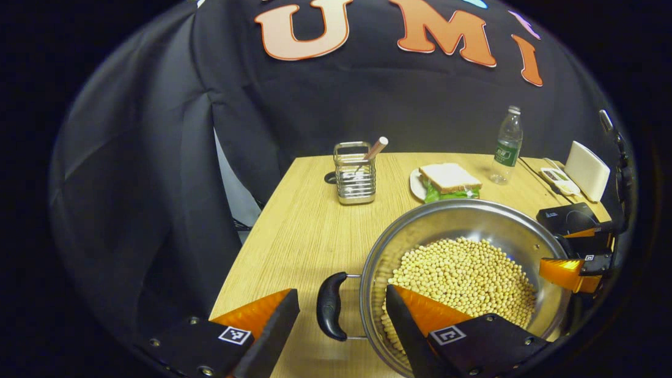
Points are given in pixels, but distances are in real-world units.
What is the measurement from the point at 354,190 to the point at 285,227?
14.1 cm

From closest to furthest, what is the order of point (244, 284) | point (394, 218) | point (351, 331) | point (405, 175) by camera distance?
point (351, 331)
point (244, 284)
point (394, 218)
point (405, 175)

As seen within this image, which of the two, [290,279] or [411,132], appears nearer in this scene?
[290,279]

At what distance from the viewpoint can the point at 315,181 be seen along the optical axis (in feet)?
1.484

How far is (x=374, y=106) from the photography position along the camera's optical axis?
499 millimetres

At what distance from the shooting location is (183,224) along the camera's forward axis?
443 mm

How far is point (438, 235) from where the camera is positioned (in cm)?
23.5

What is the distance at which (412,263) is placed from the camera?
0.214 meters

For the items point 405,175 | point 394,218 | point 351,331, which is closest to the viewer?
point 351,331

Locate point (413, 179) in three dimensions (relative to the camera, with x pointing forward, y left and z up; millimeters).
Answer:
(399, -166, 24)

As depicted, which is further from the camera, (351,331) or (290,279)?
(290,279)

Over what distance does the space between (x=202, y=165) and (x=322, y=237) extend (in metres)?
0.464

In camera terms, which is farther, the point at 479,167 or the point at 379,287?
the point at 479,167

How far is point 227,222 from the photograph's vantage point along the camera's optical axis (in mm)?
587

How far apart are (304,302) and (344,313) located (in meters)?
0.050

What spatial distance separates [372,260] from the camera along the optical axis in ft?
0.542

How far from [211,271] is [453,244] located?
2.325 ft

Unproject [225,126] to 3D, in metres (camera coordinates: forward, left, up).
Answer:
(0.527, 0.351, 0.229)

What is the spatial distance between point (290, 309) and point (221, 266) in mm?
621

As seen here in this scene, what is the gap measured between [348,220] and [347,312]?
17.2 centimetres

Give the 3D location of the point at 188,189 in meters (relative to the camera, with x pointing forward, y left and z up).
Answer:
(0.457, 0.433, 0.005)

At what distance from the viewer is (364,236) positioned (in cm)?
28.8

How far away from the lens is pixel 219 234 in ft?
1.826
